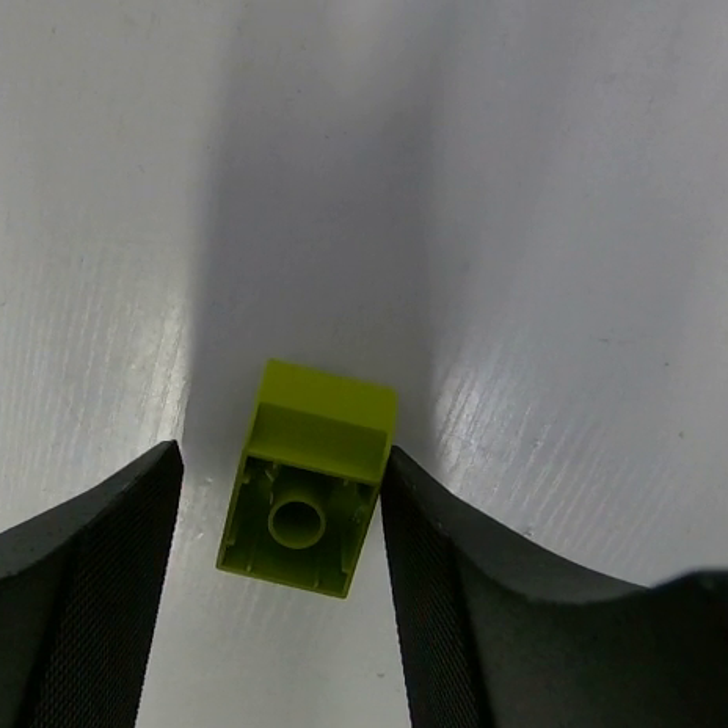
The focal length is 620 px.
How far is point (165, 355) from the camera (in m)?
0.147
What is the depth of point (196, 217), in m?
0.137
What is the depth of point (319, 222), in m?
0.136
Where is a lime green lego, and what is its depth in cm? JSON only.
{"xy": [316, 451], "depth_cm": 13.0}
